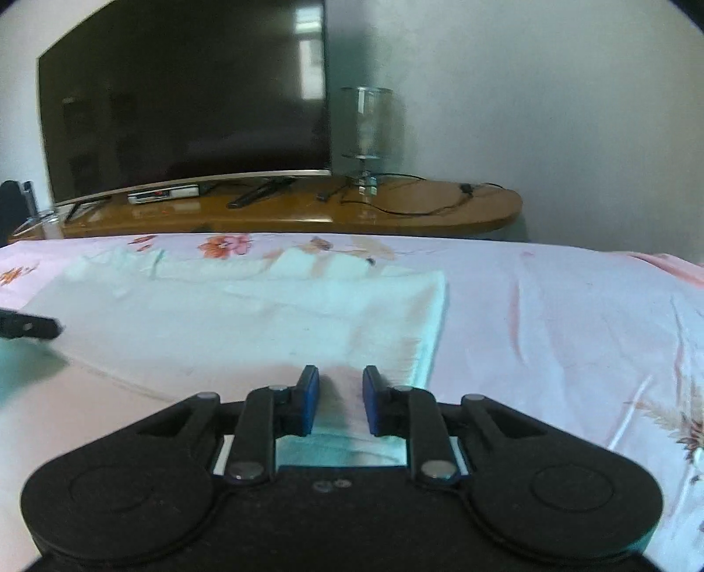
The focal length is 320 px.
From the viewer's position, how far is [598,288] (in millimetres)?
234

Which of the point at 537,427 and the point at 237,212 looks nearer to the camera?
the point at 537,427

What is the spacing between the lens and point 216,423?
7.9 centimetres

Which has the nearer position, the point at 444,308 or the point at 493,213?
the point at 444,308

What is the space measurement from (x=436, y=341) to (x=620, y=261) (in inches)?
11.98

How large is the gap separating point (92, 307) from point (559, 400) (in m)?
0.332

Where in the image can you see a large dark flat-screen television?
(185, 110)

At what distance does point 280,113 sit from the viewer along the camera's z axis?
0.671 m

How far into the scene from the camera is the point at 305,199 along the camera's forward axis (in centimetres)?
74.4

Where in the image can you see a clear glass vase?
(367,128)

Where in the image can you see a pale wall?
(549, 110)

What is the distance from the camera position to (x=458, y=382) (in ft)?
0.504

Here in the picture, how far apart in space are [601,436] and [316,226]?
1.936ft

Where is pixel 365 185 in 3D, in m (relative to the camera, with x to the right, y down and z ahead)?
(0.062, -0.308, 0.840)

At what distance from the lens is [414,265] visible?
0.871 feet

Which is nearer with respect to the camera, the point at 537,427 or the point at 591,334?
the point at 537,427

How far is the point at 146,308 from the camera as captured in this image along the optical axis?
0.211 metres

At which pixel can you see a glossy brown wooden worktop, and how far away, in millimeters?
(419,196), 767 millimeters

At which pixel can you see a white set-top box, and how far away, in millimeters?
[162, 193], 843 millimeters

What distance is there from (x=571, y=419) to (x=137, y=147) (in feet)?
3.587

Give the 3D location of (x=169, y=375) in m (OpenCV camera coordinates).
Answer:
(-0.091, 0.040, 0.154)

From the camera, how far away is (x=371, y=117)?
0.760m
